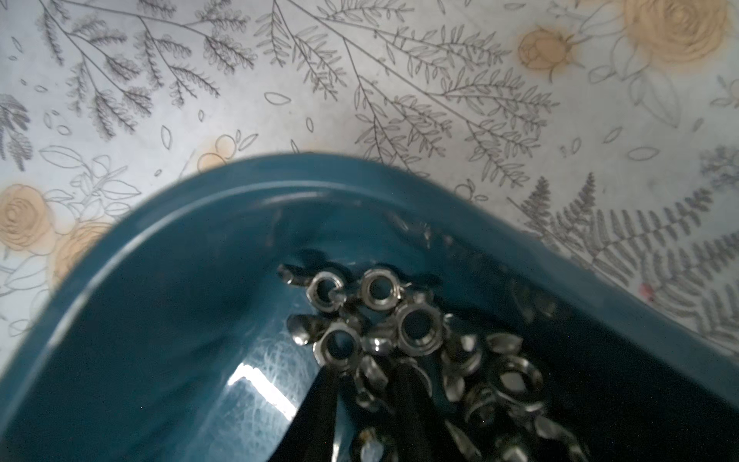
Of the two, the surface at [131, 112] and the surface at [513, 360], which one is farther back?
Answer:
the surface at [131, 112]
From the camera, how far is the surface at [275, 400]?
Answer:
10.1 centimeters
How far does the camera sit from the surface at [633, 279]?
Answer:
10.2 centimeters
